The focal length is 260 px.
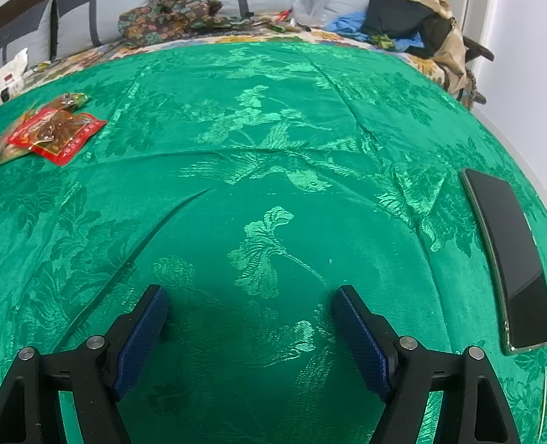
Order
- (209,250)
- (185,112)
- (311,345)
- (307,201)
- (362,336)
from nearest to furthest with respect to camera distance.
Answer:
(362,336) < (311,345) < (209,250) < (307,201) < (185,112)

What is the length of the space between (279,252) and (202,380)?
73mm

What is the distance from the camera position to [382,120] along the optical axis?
0.229 meters

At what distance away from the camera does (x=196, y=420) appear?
0.081 metres

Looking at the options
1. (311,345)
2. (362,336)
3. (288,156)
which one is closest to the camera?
(362,336)

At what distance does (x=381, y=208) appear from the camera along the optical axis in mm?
156

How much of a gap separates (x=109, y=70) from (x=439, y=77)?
1.005 meters

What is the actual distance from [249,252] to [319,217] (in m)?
0.045

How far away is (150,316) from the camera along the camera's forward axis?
8.7 cm

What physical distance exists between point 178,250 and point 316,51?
407mm

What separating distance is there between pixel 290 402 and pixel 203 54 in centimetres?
43.8

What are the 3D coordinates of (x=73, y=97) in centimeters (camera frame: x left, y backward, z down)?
(24.4, -22.7, -15.7)

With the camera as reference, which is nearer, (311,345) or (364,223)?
(311,345)

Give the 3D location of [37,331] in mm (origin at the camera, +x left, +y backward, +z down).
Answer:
(127, -90, 62)

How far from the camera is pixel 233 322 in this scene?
11.0cm

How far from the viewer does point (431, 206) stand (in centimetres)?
16.0

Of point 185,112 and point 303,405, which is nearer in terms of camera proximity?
point 303,405

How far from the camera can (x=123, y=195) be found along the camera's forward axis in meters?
0.153

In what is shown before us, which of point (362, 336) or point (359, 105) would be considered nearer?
point (362, 336)

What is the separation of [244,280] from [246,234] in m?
0.027

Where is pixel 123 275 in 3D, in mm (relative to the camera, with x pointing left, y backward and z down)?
(78, -118, 28)

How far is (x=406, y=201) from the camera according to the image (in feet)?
0.528

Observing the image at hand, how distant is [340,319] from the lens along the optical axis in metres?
0.105
